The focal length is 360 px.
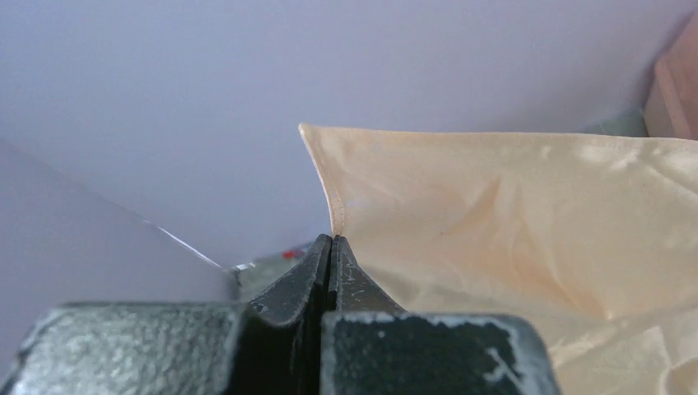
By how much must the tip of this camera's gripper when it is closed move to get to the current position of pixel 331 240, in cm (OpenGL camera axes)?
(0.0, 0.2, 1.5)

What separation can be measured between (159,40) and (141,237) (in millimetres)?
299

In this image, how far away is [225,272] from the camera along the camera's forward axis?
2.306 ft

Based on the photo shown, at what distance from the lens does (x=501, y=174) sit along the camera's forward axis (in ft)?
0.627

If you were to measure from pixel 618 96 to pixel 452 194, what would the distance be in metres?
0.570

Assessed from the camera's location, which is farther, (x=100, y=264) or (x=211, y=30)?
(x=100, y=264)

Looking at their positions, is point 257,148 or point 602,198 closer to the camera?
point 602,198

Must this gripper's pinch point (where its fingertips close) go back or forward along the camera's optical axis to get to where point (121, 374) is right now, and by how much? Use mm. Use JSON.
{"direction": "back", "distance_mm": 119}

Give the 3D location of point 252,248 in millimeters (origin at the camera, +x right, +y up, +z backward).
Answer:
(-179, -92, -664)

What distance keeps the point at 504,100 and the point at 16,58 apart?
56.1cm

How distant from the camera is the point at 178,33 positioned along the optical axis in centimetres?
33.1

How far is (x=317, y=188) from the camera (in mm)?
571

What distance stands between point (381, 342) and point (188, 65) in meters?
0.396

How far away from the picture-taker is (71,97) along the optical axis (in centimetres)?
35.4

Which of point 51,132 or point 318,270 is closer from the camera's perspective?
point 318,270

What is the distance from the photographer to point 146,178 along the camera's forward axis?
46.5 cm

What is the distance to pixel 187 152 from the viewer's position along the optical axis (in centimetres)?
44.9

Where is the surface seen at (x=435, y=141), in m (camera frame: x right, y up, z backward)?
(0.044, 0.030, -0.179)

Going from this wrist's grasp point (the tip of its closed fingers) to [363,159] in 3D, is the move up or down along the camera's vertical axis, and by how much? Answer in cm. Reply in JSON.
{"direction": "up", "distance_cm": 3.8}

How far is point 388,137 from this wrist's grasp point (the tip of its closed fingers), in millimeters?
62

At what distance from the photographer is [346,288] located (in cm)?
8.8

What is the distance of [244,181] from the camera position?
0.517 metres

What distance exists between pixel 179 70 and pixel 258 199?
238 mm

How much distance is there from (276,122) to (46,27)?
0.227m

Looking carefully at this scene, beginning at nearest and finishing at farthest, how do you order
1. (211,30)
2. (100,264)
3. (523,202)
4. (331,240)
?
1. (331,240)
2. (523,202)
3. (211,30)
4. (100,264)

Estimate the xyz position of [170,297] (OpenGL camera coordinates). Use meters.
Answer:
(-0.263, -0.145, -0.523)

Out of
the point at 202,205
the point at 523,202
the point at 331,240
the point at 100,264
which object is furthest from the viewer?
the point at 202,205
